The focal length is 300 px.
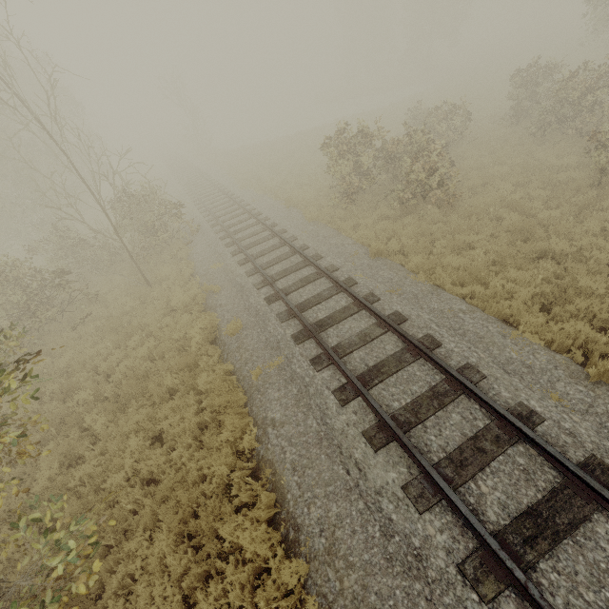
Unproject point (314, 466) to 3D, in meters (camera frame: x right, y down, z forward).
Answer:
(0.17, 2.82, 5.29)

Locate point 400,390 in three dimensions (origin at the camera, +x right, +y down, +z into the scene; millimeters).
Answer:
(1832, 1649, 5832)

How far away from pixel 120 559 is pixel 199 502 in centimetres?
150

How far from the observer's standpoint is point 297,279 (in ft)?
32.0

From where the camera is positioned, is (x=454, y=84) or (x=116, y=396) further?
(x=454, y=84)

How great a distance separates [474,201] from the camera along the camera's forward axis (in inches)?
425

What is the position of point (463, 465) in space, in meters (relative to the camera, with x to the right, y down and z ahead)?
(2.38, 2.41, 4.55)

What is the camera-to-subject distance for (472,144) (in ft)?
52.1

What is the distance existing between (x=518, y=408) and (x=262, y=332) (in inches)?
231

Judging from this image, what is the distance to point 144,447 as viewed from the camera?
22.4 feet

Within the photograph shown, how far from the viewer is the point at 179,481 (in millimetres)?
6094

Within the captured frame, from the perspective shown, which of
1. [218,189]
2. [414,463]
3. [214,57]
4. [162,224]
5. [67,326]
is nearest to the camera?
[414,463]

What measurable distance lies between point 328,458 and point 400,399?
1685mm

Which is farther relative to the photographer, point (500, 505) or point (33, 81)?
point (33, 81)

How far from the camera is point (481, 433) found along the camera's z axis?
4.84m

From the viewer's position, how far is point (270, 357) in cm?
759

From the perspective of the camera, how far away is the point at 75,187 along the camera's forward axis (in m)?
22.6

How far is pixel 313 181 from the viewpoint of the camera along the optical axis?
18.1m

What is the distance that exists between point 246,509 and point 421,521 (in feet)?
9.36

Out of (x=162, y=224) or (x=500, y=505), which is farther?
(x=162, y=224)

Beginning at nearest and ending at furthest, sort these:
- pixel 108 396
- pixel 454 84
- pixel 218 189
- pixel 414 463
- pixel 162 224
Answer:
1. pixel 414 463
2. pixel 108 396
3. pixel 162 224
4. pixel 218 189
5. pixel 454 84

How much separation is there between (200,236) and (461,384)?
13.6m
